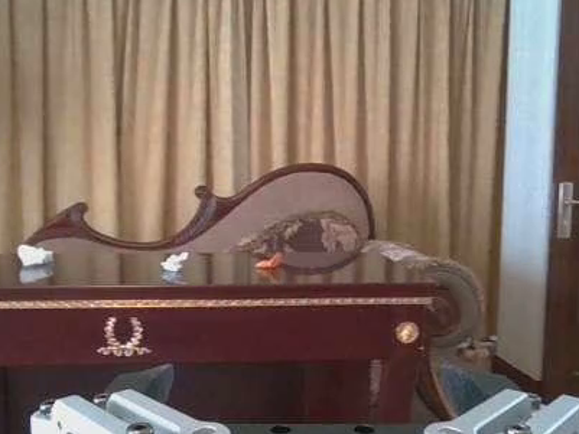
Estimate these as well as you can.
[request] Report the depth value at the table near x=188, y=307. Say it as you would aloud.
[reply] one hundred five centimetres
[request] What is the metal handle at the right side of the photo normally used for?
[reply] It is used to open and close the door.
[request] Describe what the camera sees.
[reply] A dark, glossy wooden table with gold trim stands in front of the camera, with two crumpled white pieces and a small orange piece on its top. Behind it are a chaise-style seat with a curved wooden back and long tan curtains. Parts of a metal gripper show along the bottom edge, and part of a door with a handle is at the right.
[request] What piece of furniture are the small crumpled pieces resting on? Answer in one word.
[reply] Table
